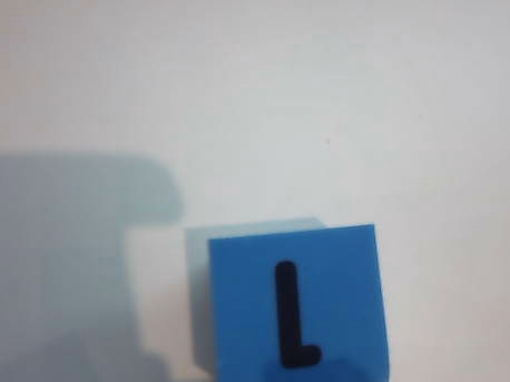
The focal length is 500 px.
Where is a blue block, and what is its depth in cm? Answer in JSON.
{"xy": [273, 366], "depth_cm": 14.5}
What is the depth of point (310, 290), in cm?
14.9
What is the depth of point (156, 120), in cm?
20.4
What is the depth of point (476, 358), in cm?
20.3
